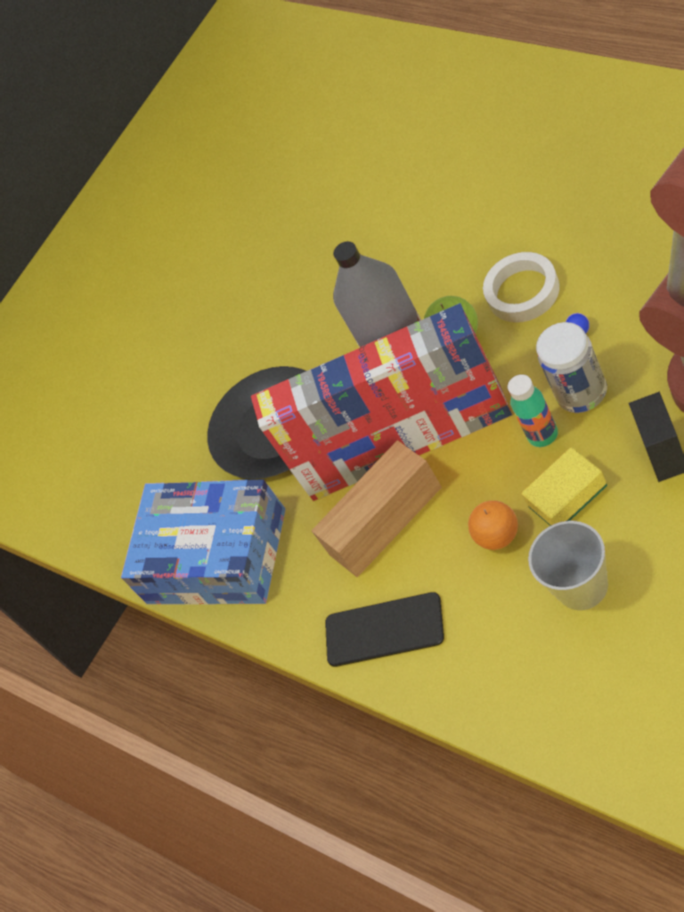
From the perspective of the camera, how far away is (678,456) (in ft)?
6.67

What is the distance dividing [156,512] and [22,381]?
17.81 inches

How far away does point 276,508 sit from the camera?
87.44 inches

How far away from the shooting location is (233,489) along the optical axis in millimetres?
2195

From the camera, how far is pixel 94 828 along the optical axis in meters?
2.92

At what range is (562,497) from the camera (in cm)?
206.2

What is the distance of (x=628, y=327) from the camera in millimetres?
2210

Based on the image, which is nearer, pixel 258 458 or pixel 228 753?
pixel 258 458

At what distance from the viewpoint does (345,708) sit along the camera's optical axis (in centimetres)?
287.6

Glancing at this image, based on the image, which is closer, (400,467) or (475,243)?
(400,467)

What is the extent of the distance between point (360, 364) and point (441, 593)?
30.7 cm

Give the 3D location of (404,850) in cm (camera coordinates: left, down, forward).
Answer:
(-10.2, 64.4, 270.0)

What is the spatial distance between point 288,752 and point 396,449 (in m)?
0.90

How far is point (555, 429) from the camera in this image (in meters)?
2.15

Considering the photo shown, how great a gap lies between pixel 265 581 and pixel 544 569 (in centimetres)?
38.7

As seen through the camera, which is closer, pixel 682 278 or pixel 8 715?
pixel 682 278

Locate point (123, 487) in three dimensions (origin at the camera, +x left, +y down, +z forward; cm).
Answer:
(31.3, 4.5, 236.9)
